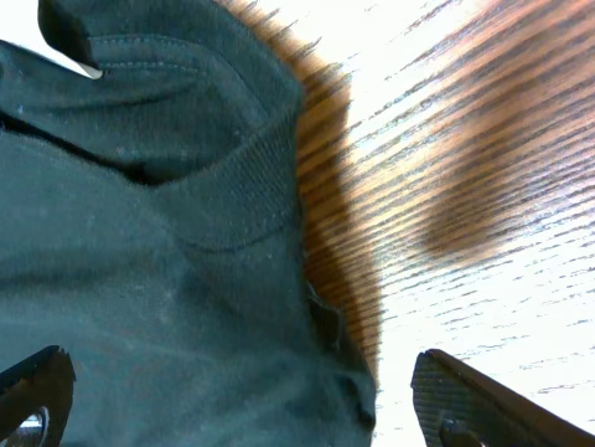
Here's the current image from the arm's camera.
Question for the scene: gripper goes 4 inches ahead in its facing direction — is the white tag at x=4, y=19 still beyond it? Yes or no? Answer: no
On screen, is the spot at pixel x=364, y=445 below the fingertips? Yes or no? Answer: yes
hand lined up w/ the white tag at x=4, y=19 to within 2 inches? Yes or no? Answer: no
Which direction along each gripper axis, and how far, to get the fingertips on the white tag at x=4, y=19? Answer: 2.7 inches left, 3.0 inches up and 2.3 inches forward
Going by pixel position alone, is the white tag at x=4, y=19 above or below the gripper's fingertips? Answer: above
